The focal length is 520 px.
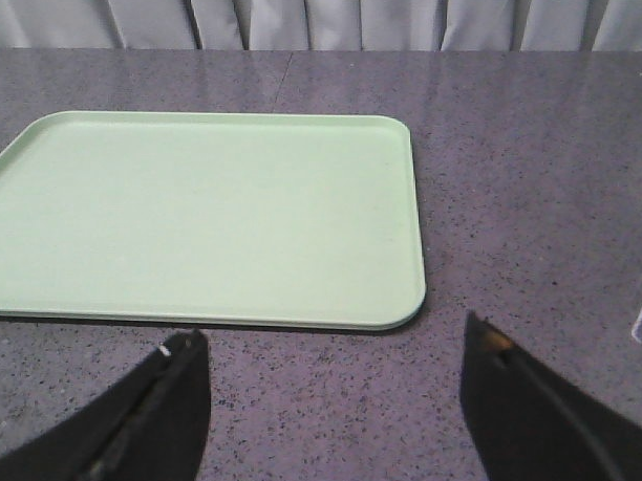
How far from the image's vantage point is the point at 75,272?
369 mm

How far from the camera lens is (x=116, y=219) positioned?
1.354 feet

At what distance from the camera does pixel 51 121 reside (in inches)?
20.70

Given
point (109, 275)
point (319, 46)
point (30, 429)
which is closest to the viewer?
point (30, 429)

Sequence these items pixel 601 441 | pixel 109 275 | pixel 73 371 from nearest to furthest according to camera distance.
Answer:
1. pixel 601 441
2. pixel 73 371
3. pixel 109 275

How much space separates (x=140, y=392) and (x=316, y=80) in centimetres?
56.1

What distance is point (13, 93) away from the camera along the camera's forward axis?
0.596m

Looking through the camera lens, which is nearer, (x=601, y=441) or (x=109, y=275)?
(x=601, y=441)

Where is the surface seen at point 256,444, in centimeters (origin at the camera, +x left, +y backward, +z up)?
(3.4, -27.5, -10.7)

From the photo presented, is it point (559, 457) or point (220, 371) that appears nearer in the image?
point (559, 457)

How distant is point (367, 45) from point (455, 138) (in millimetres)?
241

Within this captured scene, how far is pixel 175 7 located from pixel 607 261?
579 mm

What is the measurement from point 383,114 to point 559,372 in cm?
32.2

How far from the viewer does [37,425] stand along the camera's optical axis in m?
0.287

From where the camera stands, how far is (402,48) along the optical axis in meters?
0.668

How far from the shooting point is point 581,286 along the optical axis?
35.1 cm

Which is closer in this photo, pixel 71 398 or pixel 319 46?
pixel 71 398

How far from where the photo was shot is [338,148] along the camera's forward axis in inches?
19.09

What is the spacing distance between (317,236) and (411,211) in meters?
0.077

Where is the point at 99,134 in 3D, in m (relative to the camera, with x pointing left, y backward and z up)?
(0.220, -0.513, 0.105)

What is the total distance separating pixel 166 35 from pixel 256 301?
49.0cm

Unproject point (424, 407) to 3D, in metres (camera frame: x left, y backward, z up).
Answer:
(-0.057, -0.288, -0.092)

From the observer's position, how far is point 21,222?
414mm
